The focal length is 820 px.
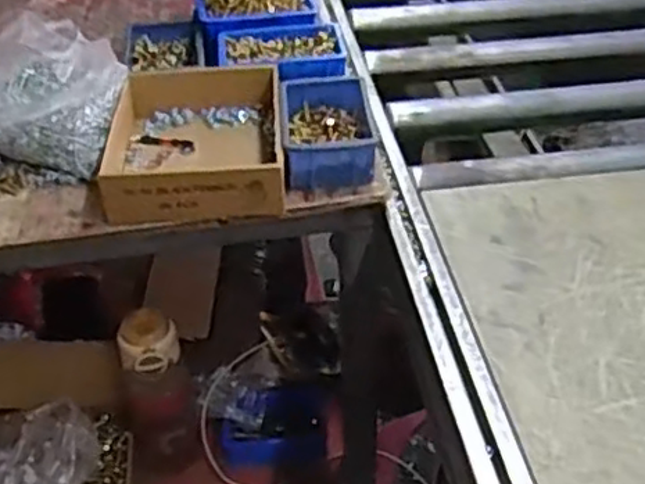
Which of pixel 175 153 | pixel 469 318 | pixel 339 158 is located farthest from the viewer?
pixel 175 153

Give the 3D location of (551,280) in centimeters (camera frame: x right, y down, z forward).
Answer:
(21.0, 3.7, 74.9)

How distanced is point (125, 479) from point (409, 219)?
56.4cm

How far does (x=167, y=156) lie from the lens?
34.92 inches

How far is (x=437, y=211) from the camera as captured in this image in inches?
33.29

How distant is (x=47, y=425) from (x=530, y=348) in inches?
25.27

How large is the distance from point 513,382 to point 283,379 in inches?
22.73

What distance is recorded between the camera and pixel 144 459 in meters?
1.135

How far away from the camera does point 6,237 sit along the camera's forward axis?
0.785m

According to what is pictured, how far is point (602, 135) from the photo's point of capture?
1673mm

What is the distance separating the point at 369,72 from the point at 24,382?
2.104 ft

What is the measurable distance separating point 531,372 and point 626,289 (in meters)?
0.144

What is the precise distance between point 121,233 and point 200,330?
0.377 metres

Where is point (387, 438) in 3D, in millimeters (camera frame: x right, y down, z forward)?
(100, 303, 1246)

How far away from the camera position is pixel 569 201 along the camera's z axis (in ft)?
2.787

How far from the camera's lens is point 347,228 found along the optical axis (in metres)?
0.879

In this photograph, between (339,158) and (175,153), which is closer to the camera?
(339,158)

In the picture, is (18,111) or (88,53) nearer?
(18,111)

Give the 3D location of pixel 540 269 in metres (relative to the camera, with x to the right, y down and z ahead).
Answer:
(0.203, 0.027, 0.761)

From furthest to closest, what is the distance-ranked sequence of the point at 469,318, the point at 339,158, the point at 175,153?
1. the point at 175,153
2. the point at 339,158
3. the point at 469,318

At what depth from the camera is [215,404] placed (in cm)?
116.7

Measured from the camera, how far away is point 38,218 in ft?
2.655

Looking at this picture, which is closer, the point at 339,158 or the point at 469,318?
the point at 469,318
